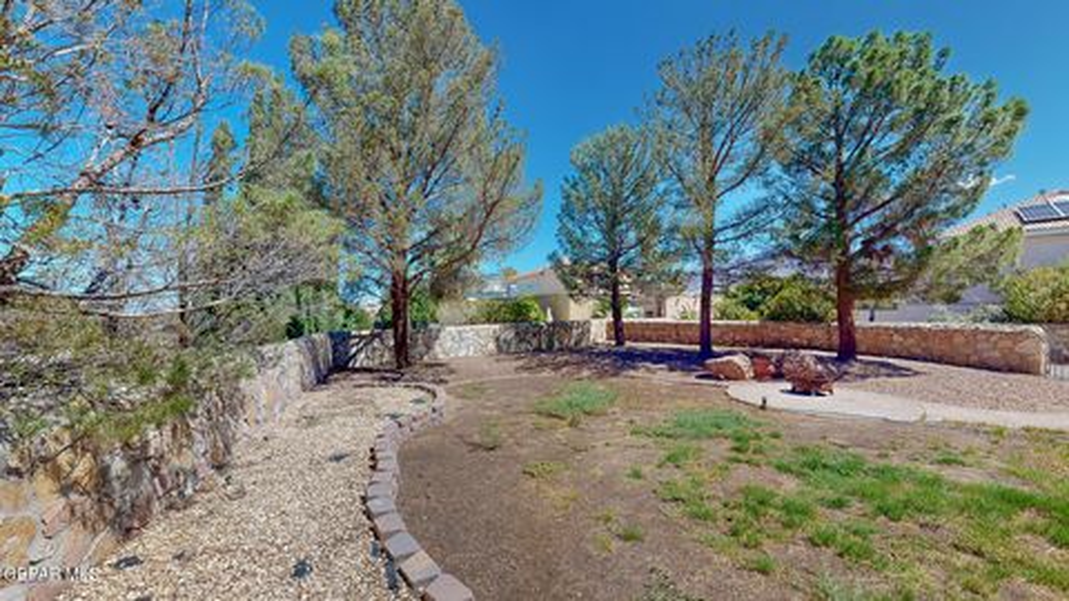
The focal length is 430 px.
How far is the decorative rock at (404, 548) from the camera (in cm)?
287.7
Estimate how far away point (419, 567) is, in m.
2.629
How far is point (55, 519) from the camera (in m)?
2.473
